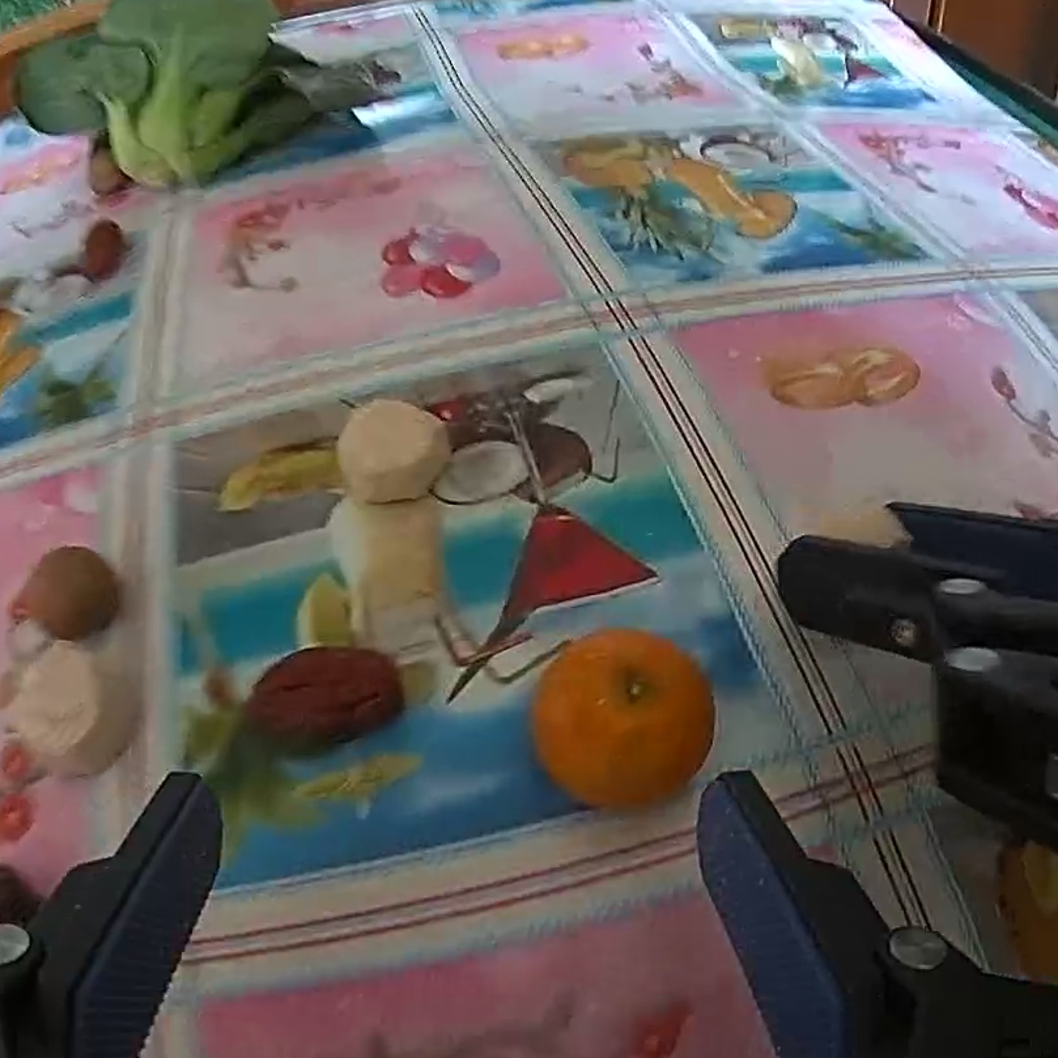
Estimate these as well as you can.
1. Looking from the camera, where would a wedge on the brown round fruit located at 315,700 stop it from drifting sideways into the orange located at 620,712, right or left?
Right
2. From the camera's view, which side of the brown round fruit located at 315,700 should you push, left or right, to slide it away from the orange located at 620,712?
Right
